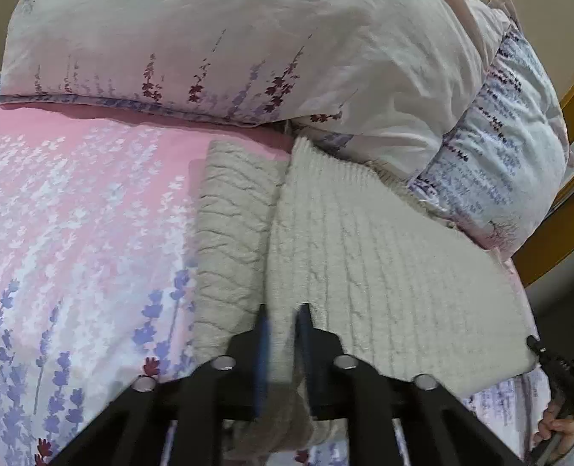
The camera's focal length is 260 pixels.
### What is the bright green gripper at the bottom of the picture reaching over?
The gripper is black, not green; it's over knitted fabric.

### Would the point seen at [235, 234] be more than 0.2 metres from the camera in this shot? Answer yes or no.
no

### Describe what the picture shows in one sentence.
A black gripper is over a light beige knitted garment lying on a floral-print sheet, with matching floral fabric bunched up behind it.

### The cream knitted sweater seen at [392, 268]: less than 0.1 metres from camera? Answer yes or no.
no

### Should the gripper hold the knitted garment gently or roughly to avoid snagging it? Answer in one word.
Gently

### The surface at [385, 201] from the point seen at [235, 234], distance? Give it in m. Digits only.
0.158

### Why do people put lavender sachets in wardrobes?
To deter moths and add scent

